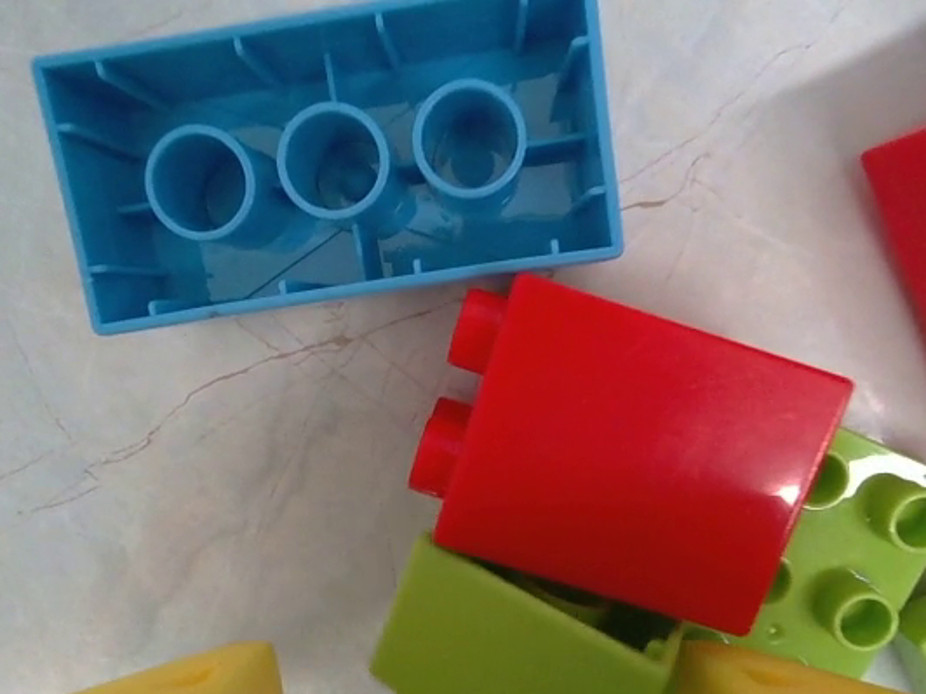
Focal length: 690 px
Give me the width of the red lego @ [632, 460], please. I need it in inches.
It measures about 1.5 in.

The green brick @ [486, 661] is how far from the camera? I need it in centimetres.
I'd say 7.9 cm.

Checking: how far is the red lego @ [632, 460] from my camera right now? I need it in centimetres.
It's roughly 7.4 cm from the lens.

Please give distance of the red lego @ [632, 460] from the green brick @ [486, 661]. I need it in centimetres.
It comes to 2.9 cm.

